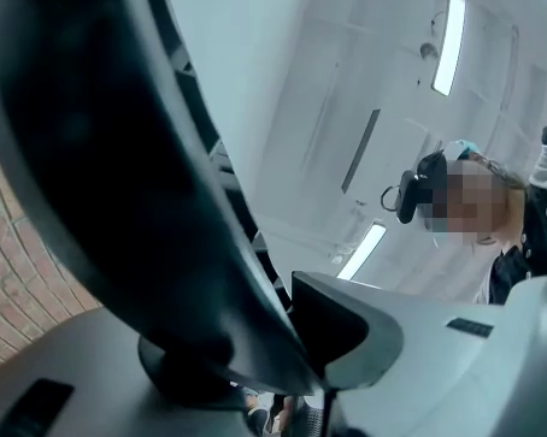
- Depth to the point at <259, 112>, please. Use m. A rough figure will do.
- about 1.2 m
- How far away from the viewer does the point at <282, 122> sit in m? A rough figure will do.
- about 1.7 m
- I want to know how far the point at <281, 75> is from the point at <259, 112>. Use m. A rough figure will do.
- about 0.5 m
- Estimate the camera's range to the point at <228, 57>. Use m. A rough figure will do.
- about 0.5 m
